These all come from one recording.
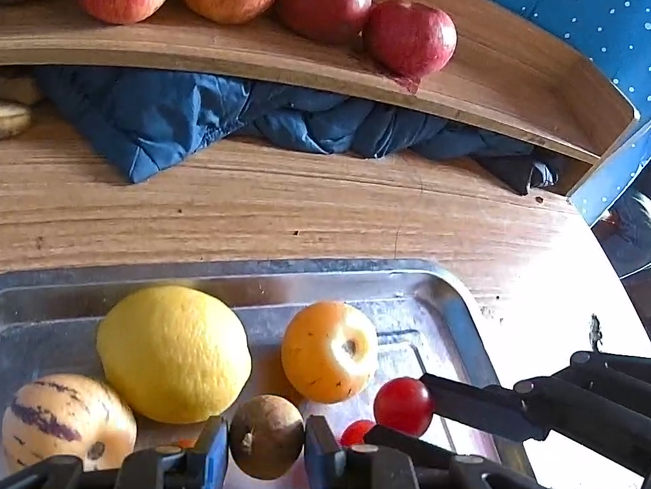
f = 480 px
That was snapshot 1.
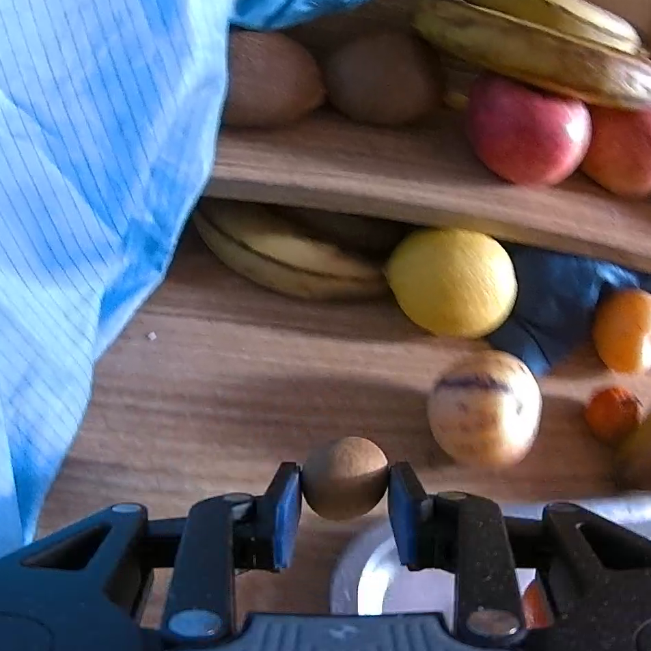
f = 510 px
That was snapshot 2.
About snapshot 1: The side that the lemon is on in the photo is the left.
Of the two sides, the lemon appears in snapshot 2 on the right.
